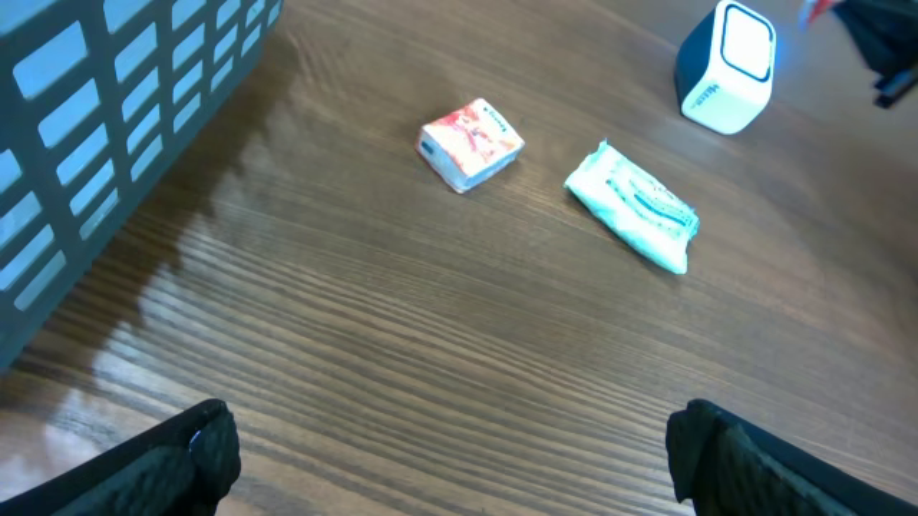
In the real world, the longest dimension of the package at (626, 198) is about 11.0 cm.
